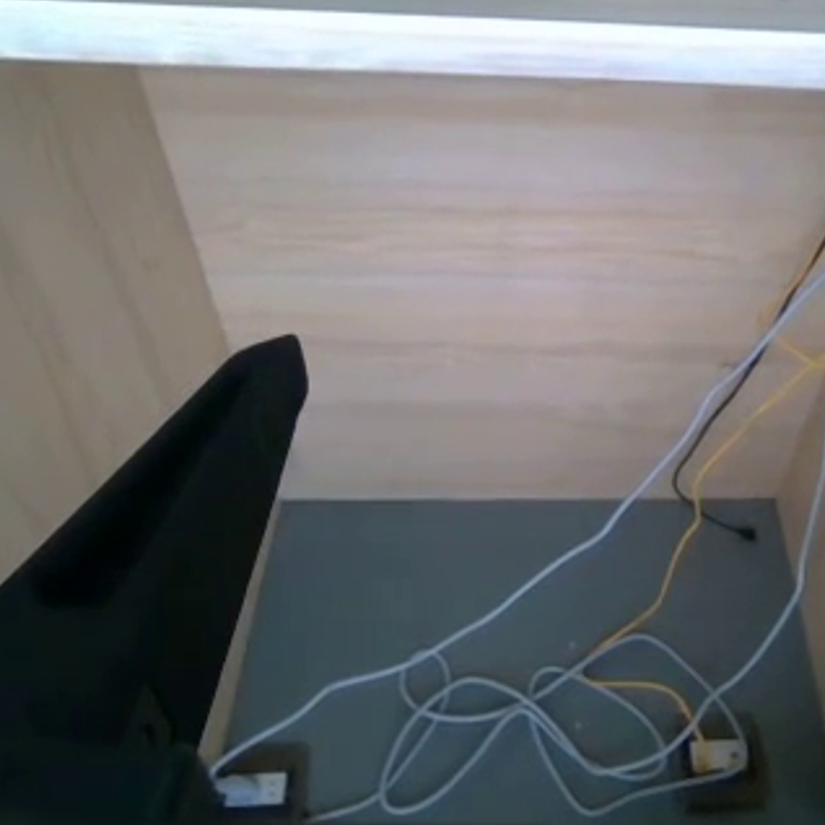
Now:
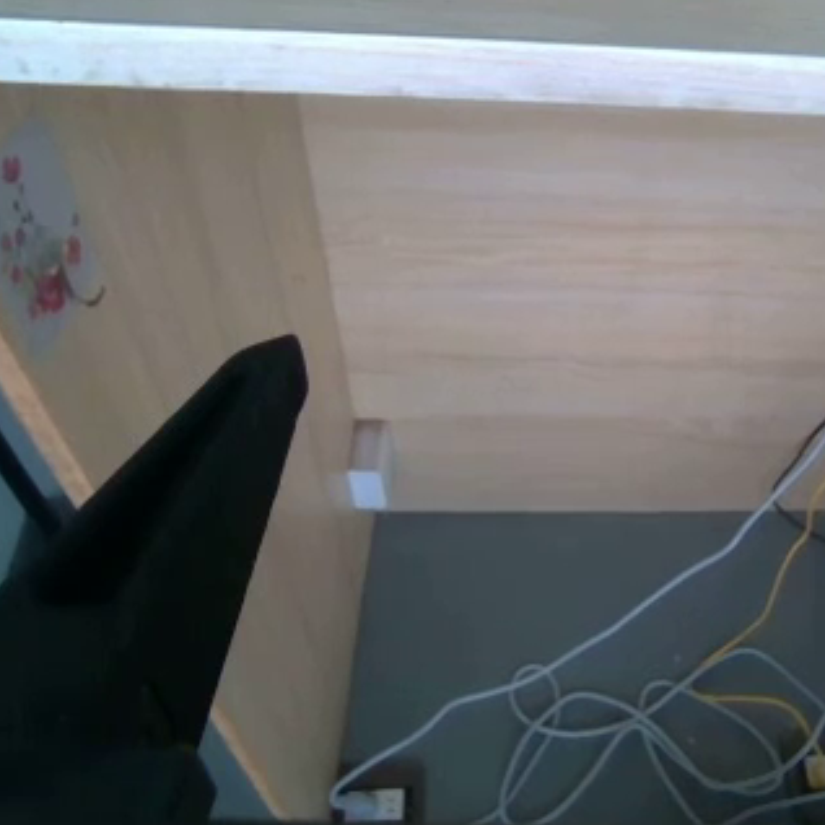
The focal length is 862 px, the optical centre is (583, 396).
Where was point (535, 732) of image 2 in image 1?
[421, 717]
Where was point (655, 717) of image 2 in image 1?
[542, 702]
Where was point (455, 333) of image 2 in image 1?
[333, 319]
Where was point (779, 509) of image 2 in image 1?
[682, 497]
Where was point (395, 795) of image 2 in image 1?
[277, 778]
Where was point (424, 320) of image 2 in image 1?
[300, 306]
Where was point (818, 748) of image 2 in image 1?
[699, 732]
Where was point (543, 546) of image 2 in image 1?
[446, 533]
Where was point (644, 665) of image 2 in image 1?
[536, 650]
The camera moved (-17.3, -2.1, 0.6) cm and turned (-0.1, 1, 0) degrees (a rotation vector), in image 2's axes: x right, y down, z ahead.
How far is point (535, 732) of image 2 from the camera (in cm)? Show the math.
Match in image 1: (421, 717)
Lens distortion: small
Corrected for the turn = (421, 717) rotated by (0.1, -1, 0) degrees = (405, 716)
Shift in x = 405 − 535 = -130 px
Pixels from centre = 405 − 583 = -178 px
Depth = (focal length × move right − pixels from centre × move ahead) ÷ shift = (862 × (-17.3) − (-178) × 0.6) ÷ (-130) = (-14912.6 − (-106.8)) ÷ (-130) = -14805.8 ÷ (-130) = 113.9 cm
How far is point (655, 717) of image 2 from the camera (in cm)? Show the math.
Match in image 1: (542, 702)
Lens distortion: small
Corrected for the turn = (542, 702) rotated by (0.1, -1, 0) degrees = (527, 701)
Shift in x = 527 − 655 = -128 px
Pixels from centre = 527 − 583 = -56 px
Depth = (focal length × move right − pixels from centre × move ahead) ÷ shift = (862 × (-17.3) − (-56) × 0.6) ÷ (-128) = (-14912.6 − (-33.6)) ÷ (-128) = -14879 ÷ (-128) = 116.2 cm
